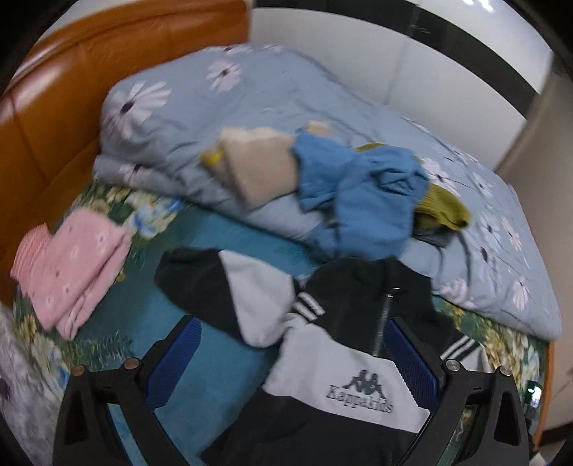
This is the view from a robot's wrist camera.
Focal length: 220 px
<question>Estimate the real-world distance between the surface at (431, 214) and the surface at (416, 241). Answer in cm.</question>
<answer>8.0 centimetres</answer>
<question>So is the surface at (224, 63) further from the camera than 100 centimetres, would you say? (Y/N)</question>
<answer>N</answer>
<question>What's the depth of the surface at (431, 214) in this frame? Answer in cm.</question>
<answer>43.2 centimetres</answer>
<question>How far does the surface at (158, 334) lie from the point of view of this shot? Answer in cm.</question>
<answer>34.5 centimetres</answer>
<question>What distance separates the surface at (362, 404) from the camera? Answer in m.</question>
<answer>0.303 metres</answer>
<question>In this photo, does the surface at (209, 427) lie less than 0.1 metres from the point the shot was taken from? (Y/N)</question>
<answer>N</answer>
